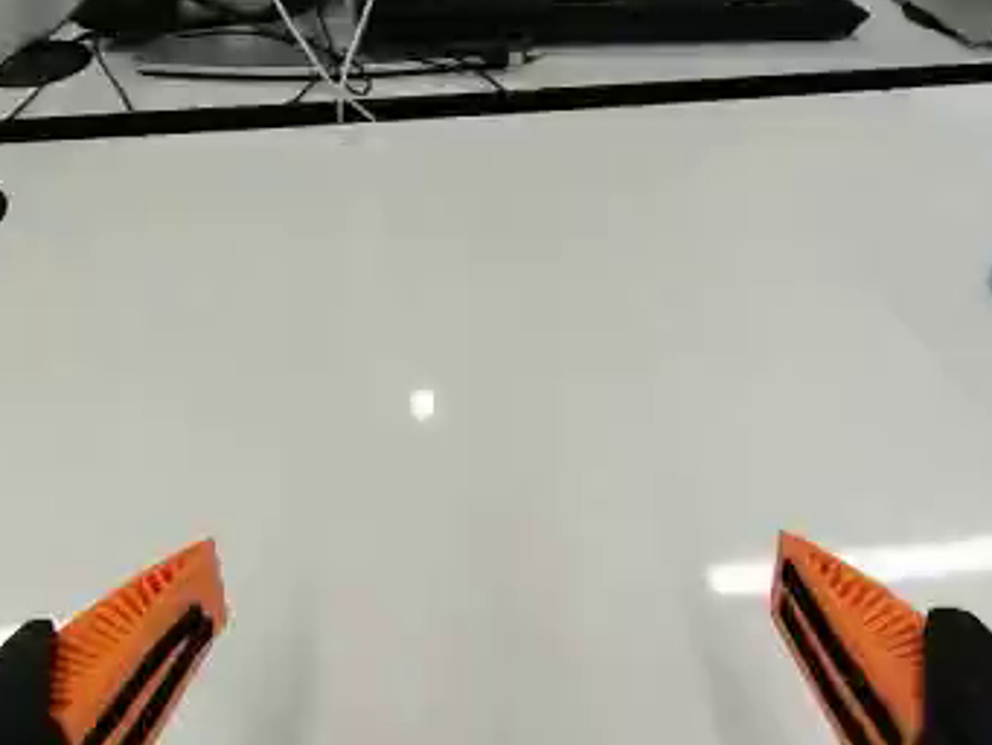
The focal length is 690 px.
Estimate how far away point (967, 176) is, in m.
0.489
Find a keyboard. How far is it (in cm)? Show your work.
Position in the image: (432, 7)
Opposite edges: (376, 10), (862, 10)
Span in the image = 862 - 376 = 486 px
True span ≈ 42.5 cm
Depth = focal length × true span / span in the image = 690 × 42.5 / 486 = 60.3 cm
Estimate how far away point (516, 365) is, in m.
0.364
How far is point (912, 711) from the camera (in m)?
0.119
